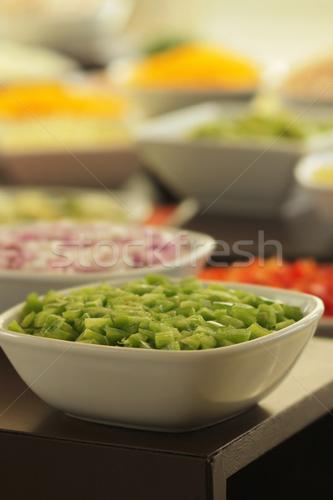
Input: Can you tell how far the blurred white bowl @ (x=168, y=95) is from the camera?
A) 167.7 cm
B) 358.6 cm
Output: A) 167.7 cm
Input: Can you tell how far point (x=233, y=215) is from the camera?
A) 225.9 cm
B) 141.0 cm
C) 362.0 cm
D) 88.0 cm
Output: B) 141.0 cm
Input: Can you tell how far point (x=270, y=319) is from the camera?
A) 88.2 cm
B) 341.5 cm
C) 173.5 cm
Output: A) 88.2 cm
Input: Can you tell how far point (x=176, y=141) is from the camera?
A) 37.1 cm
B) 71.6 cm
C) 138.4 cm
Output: C) 138.4 cm
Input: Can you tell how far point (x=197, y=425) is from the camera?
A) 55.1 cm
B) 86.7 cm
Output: B) 86.7 cm
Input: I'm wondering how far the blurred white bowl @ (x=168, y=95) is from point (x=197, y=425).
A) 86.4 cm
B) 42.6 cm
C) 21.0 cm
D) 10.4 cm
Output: A) 86.4 cm
